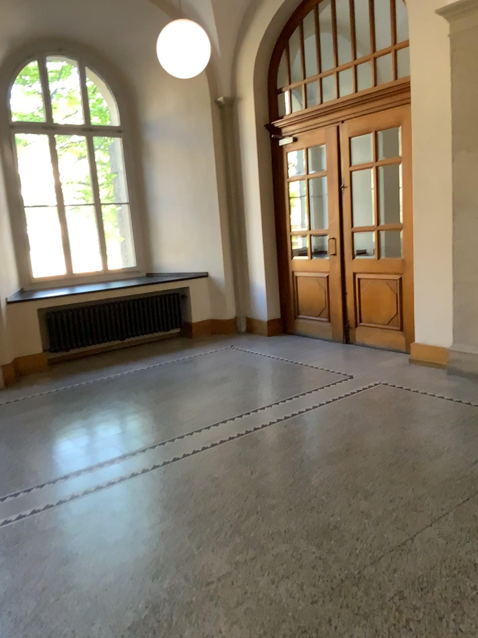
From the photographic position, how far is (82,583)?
2.43 m

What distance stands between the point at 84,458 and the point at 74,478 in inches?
11.9

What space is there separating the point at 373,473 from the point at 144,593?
1.56 meters

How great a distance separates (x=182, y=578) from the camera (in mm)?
2416

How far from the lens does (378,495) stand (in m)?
2.98

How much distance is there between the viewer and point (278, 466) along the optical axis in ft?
11.4

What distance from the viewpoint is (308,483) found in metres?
3.19

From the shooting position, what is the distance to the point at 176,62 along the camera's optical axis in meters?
4.75

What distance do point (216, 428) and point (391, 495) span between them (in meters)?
1.59

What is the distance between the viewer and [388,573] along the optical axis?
92.3 inches

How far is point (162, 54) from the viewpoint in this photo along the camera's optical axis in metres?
4.75

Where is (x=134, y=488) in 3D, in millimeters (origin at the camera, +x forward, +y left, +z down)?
(3291, 643, 1095)

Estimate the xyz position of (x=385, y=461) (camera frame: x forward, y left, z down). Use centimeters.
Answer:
(340, -95, 96)

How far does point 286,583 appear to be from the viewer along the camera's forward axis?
2.33 m

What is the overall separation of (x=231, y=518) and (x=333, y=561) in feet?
2.10

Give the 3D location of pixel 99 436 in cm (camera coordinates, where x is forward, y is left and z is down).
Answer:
(416, 109, 97)
